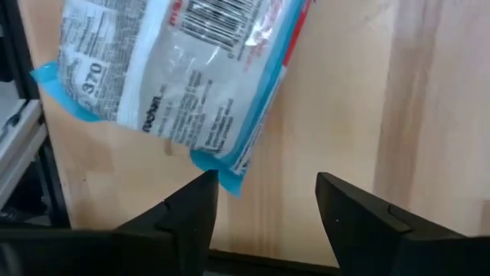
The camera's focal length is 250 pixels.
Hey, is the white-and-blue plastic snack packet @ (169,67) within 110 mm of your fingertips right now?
yes
